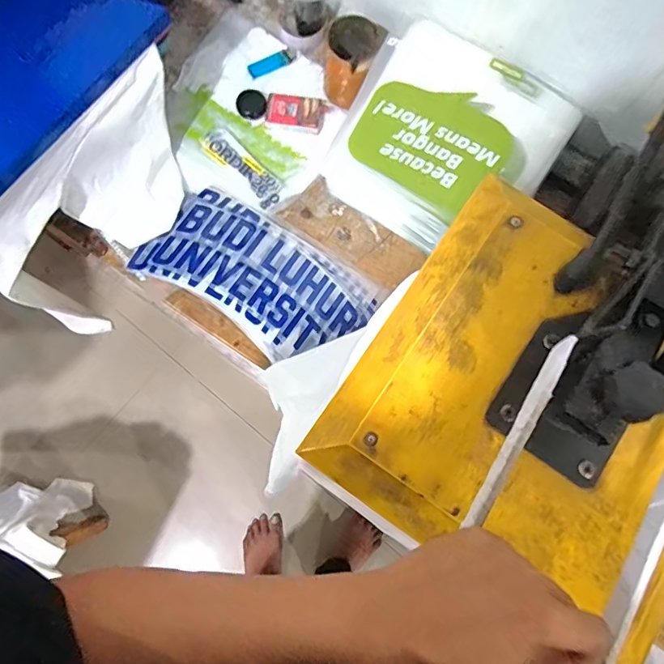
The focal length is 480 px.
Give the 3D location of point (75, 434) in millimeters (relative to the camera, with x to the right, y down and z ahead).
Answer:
(-722, 288, 1352)

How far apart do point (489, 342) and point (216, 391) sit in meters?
1.043

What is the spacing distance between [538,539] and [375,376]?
0.707 ft

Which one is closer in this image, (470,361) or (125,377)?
(470,361)

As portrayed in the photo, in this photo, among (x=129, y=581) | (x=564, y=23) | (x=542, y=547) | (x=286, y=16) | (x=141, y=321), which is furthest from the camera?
(x=141, y=321)

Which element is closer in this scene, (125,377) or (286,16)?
(286,16)

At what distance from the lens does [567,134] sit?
0.645 metres

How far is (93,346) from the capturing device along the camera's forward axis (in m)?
1.353

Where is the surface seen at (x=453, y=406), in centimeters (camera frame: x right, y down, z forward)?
(11.9, 7.3, 47.3)

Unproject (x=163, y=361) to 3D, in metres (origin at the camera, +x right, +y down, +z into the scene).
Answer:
(-0.482, 0.085, 1.377)

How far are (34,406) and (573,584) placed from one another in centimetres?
137.6

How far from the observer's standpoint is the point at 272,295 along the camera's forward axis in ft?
2.253

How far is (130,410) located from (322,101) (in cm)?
102.7

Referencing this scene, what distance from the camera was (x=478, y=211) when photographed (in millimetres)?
527

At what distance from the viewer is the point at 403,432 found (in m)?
0.468

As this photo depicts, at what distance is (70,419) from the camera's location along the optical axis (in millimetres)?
1355

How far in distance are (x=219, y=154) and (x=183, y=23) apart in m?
0.257

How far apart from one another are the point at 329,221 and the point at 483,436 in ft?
1.316

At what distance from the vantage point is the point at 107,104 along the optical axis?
0.605 m

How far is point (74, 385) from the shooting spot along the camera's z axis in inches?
53.20

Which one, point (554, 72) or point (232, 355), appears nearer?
point (554, 72)

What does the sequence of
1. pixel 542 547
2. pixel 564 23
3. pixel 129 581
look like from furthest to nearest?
pixel 564 23 > pixel 542 547 > pixel 129 581

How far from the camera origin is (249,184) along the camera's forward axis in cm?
72.0
